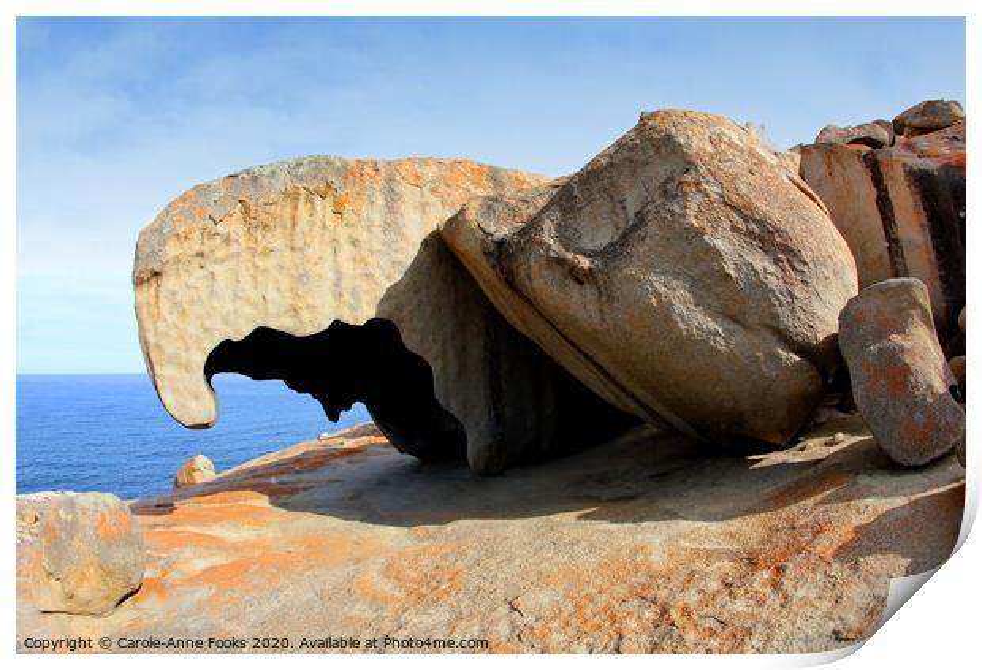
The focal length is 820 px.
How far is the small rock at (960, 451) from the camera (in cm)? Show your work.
Endpoints: (964, 435), (964, 468)
Physical size ≈ 15.8 cm
Apparent size = 468 - 435 = 33 px
Distance = focal length · physical size / apparent size = 820 · 15.8 / 33 = 392.6 cm
